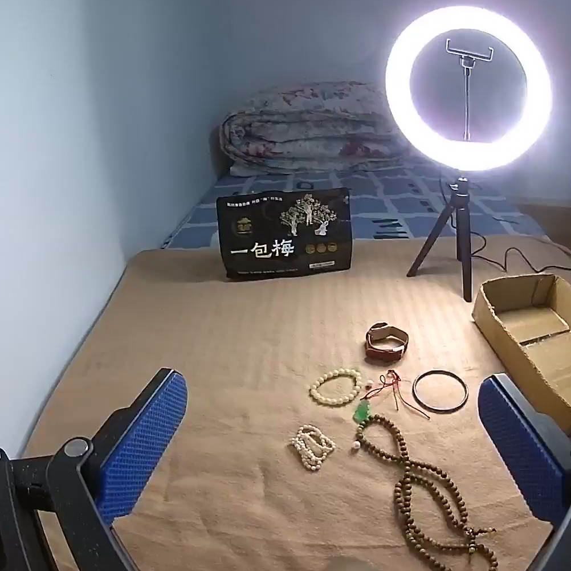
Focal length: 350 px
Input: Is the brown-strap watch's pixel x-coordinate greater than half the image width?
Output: Yes.
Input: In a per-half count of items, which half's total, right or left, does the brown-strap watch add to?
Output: Right.
